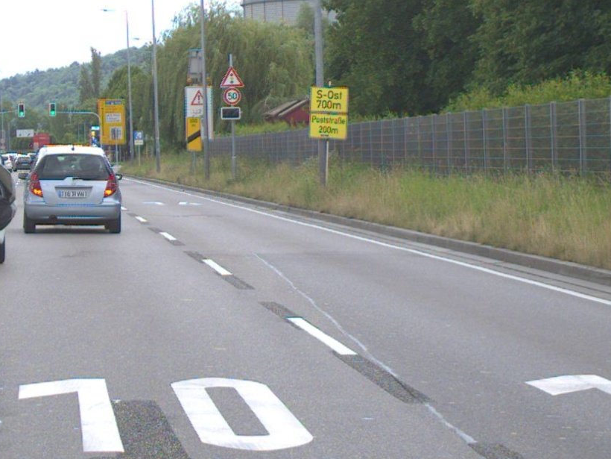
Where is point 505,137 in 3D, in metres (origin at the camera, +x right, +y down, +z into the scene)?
(4.25, -1.94, 54.59)

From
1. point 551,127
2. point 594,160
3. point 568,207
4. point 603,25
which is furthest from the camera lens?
point 603,25

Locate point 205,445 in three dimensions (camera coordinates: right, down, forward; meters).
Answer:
(-0.51, 1.08, 12.90)

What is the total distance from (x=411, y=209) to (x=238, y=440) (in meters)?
32.8

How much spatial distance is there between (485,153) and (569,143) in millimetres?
9843

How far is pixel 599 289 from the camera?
27097 mm

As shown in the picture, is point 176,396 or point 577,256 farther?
point 577,256

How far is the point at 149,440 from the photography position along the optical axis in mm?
13318

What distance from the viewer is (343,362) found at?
18.1 meters

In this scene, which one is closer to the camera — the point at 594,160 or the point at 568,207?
the point at 568,207

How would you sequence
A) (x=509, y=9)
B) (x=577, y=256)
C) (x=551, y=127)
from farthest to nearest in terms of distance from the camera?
1. (x=509, y=9)
2. (x=551, y=127)
3. (x=577, y=256)

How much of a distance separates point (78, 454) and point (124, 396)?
3.01 m

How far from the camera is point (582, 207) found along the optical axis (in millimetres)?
35825

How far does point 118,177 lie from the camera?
1771 inches

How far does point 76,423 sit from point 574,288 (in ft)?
45.6

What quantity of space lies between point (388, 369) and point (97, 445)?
16.1ft

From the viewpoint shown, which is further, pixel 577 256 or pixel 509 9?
pixel 509 9

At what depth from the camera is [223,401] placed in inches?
605

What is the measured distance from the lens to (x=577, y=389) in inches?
634

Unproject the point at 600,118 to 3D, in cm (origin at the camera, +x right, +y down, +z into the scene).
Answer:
(511, -192, 4475)

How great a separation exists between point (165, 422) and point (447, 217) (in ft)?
90.9

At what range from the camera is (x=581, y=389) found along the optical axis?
16079mm

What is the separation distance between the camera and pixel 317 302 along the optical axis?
25135 mm
